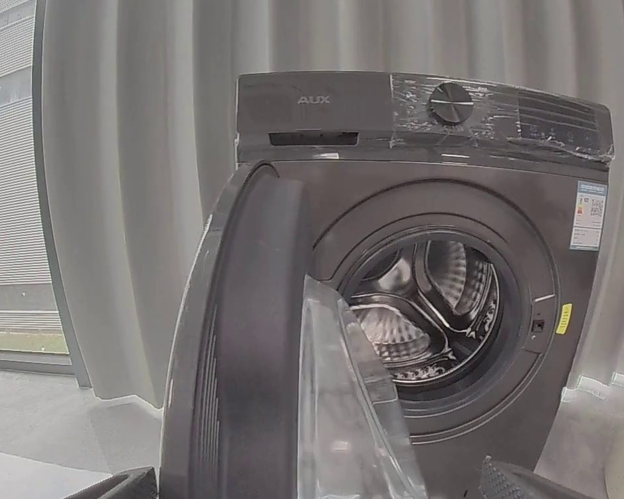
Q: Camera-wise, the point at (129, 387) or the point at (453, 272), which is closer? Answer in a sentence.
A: Between the point at (129, 387) and the point at (453, 272), the one more in the foreground is the point at (453, 272).
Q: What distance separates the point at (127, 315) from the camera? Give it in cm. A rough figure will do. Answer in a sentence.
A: Judging by eye, the point at (127, 315) is 92 centimetres from the camera.
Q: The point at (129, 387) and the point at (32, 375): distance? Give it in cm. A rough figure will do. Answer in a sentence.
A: The straight-line distance between the point at (129, 387) and the point at (32, 375) is 60 centimetres.
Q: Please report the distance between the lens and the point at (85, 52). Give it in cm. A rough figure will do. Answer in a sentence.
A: In camera coordinates, the point at (85, 52) has a depth of 78 centimetres.
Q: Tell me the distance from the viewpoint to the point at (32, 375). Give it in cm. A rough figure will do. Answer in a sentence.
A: Seen from the camera, the point at (32, 375) lies at a depth of 115 centimetres.
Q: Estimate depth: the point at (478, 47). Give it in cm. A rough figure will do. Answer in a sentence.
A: The point at (478, 47) appears at a camera distance of 84 centimetres.
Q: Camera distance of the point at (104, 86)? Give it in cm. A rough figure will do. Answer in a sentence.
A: The distance from the camera to the point at (104, 86) comes out to 80 centimetres.
